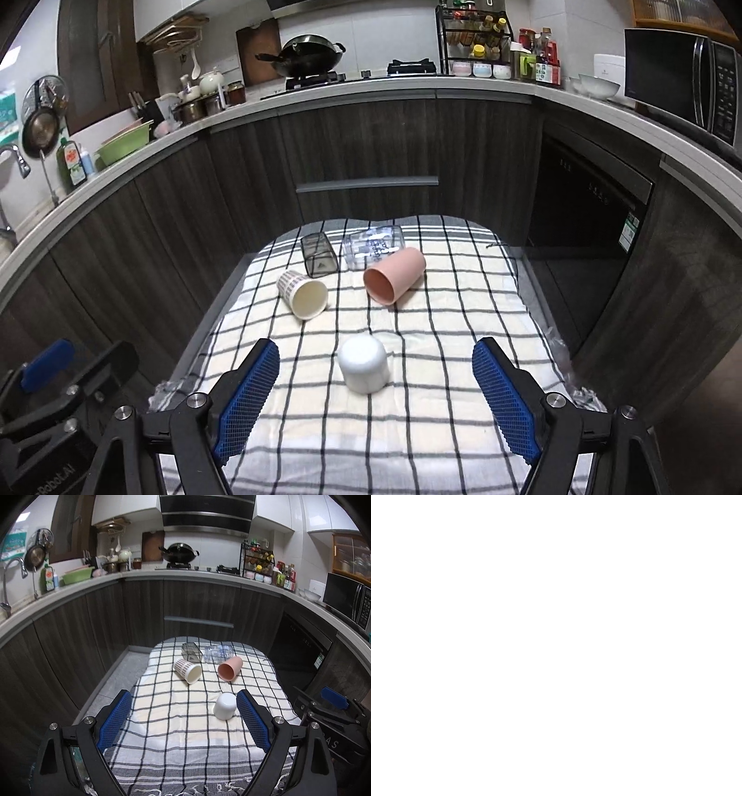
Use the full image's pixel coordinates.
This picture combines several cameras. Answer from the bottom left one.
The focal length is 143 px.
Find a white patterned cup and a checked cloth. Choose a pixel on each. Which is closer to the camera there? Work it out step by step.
White patterned cup: at (187, 670), depth ~ 47.9 cm
Checked cloth: at (176, 727), depth ~ 36.2 cm
Depths: 36.2 < 47.9
Answer: checked cloth
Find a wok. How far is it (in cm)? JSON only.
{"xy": [180, 553], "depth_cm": 98.8}
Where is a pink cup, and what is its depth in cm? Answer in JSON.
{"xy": [230, 669], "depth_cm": 53.7}
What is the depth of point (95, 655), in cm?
88.5
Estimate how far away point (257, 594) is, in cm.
93.7
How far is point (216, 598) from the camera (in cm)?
102.0
